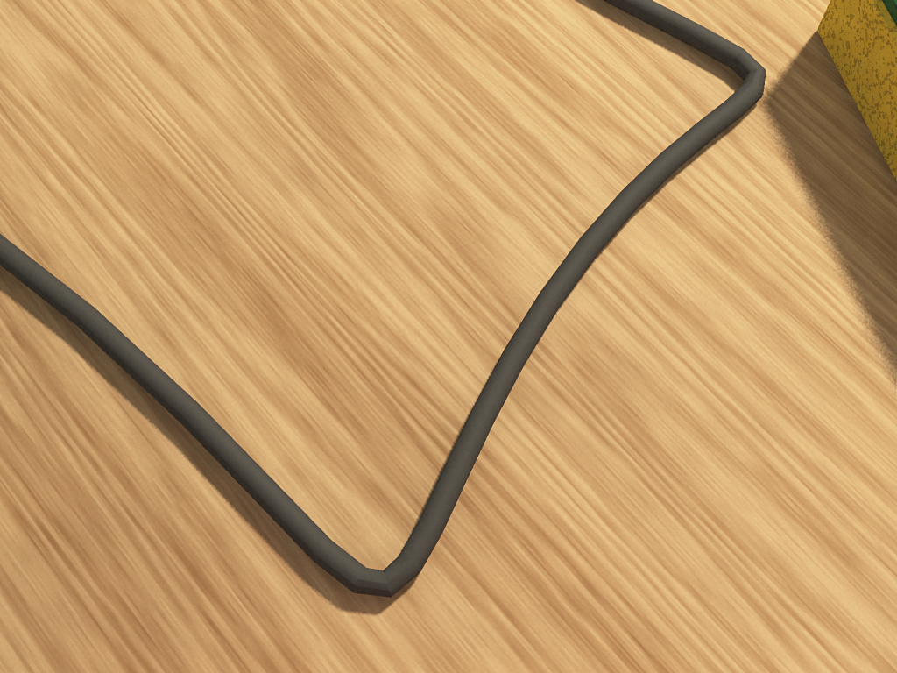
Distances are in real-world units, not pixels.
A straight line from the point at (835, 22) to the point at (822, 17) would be 1.6 cm long.
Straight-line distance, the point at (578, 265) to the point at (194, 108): 11.4 cm.
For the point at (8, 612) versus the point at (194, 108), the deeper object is the point at (194, 108).
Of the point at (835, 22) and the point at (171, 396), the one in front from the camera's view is the point at (171, 396).
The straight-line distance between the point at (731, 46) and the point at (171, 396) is 17.6 cm.
